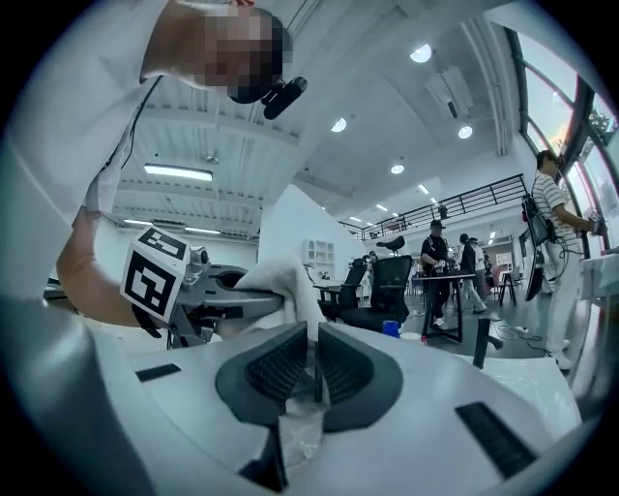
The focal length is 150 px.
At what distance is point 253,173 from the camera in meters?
2.469

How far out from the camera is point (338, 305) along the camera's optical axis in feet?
5.477

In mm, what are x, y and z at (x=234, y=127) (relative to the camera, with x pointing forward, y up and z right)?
(1332, 1469, -954)

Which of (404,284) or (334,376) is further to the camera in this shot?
(404,284)

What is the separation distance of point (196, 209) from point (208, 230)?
3.329 feet

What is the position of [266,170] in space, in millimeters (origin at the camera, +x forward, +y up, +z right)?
(2379, 1428, -851)

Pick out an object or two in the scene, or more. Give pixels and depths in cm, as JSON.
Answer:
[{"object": "cloth", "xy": [280, 281], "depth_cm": 18.3}]

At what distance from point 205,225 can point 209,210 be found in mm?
909

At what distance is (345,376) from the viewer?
0.228 ft

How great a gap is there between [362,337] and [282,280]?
0.125 m

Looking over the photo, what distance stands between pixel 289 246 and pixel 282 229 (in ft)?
1.459

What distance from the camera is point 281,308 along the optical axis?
194 millimetres

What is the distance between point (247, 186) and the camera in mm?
2865

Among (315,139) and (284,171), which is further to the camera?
(284,171)

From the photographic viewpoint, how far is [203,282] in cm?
16.1

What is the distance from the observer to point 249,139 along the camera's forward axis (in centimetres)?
170.7

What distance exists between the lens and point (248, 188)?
2.941 m

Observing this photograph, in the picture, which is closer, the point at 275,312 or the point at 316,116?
the point at 275,312
